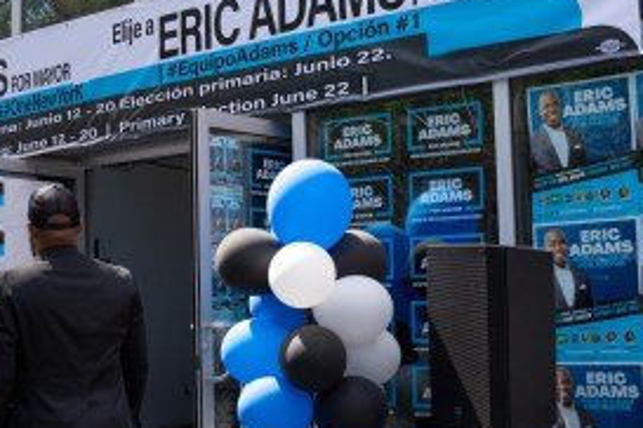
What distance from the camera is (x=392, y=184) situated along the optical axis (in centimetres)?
490

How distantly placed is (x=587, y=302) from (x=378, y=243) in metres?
0.95

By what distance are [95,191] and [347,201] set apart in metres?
4.70

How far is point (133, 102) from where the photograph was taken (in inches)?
231

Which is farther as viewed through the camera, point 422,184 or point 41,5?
point 41,5

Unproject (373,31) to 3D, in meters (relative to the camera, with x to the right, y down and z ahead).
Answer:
(0.26, -0.91, 4.93)

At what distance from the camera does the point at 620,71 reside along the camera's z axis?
14.1ft

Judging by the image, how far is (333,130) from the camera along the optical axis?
5.11m

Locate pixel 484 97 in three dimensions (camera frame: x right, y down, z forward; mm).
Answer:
(760, -544, 4638)

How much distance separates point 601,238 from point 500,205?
0.48m

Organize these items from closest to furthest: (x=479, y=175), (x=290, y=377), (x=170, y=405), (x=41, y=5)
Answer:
(x=290, y=377) → (x=479, y=175) → (x=41, y=5) → (x=170, y=405)

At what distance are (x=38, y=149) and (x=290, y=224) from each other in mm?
2840

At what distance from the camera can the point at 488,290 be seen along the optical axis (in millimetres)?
3655

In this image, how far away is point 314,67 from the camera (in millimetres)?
5101

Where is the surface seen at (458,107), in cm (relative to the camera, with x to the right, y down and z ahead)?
(65, -51, 471)

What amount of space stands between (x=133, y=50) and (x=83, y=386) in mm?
3181

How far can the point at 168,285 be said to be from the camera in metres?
9.34

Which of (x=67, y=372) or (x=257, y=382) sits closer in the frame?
(x=67, y=372)

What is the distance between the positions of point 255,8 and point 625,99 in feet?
6.88

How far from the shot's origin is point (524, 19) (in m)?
4.49

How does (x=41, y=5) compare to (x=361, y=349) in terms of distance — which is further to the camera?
(x=41, y=5)

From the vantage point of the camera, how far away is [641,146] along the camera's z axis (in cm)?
423

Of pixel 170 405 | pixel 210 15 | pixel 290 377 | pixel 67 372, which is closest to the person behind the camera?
pixel 67 372
